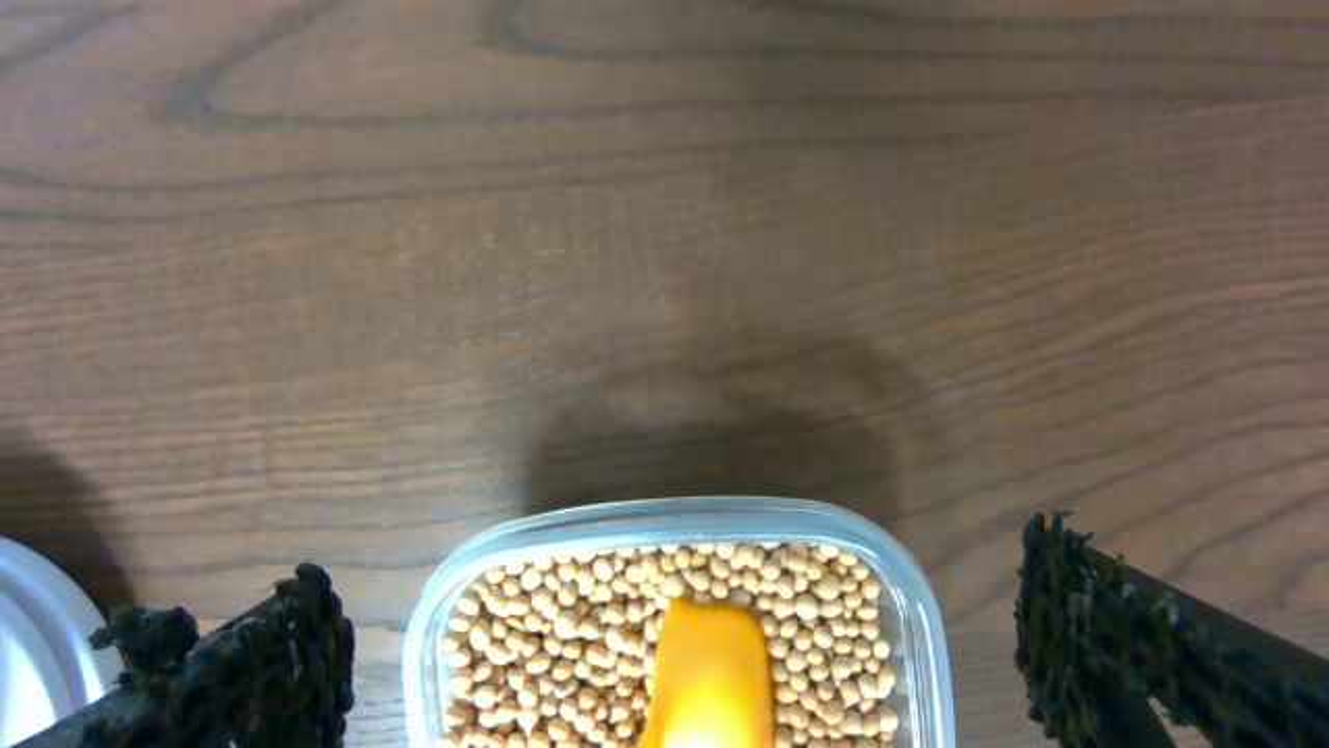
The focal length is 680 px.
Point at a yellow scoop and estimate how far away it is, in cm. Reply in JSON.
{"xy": [713, 674], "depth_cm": 19.2}
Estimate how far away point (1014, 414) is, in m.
0.26
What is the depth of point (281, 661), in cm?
8.2
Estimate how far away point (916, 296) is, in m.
0.26
